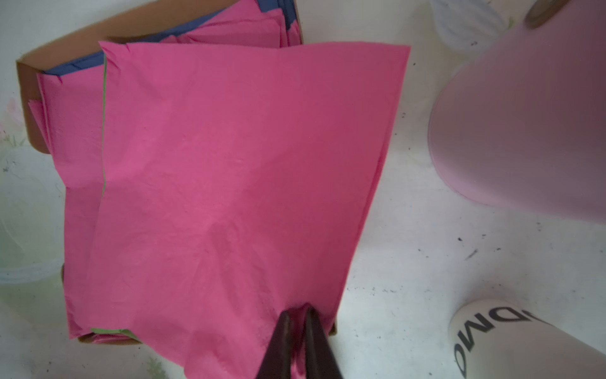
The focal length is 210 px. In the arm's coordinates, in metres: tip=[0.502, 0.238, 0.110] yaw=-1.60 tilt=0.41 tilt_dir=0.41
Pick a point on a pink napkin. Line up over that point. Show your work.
Pink napkin: at (245, 147)
Spot straight below the gripper: (298, 319)
Error right in the image: about -0.043 m
Error up in the image: about 0.077 m
Image right, in the arm's axes = (cos(yaw), sin(yaw)) = (cos(-1.60), sin(-1.60)) = (-0.029, -1.000)
Image up, in the arm's axes = (-sin(yaw), cos(yaw)) = (1.000, -0.029)
Move = error right * image right + error up * image up = -0.043 * (-0.029, -1.000) + 0.077 * (1.000, -0.029) = (0.078, 0.041) m
Goal = tip + move = (0.502, 0.238) + (0.078, 0.041) = (0.580, 0.279) m
Distance to move = sqrt(0.078^2 + 0.041^2) = 0.088 m
Already lined up (within 0.02 m)? 0.088 >= 0.02, so no
